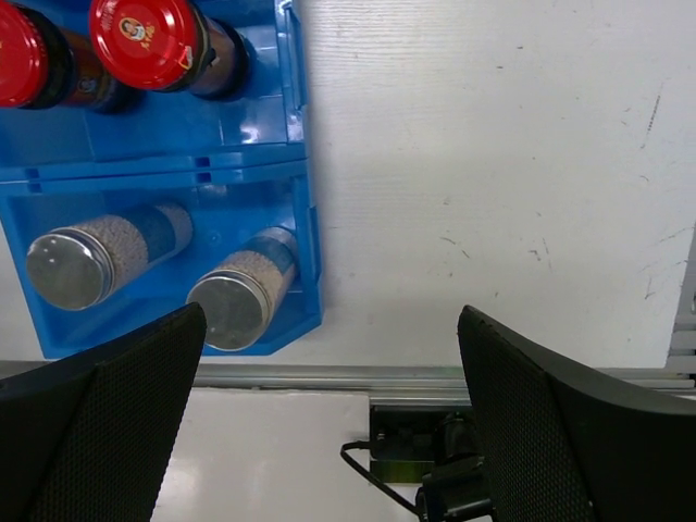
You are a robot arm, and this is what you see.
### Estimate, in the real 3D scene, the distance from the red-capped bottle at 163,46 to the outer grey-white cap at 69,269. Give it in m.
0.162 metres

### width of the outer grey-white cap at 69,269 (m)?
0.057 metres

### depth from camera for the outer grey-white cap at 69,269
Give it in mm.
292 millimetres

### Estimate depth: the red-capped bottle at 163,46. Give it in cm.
25.6 centimetres

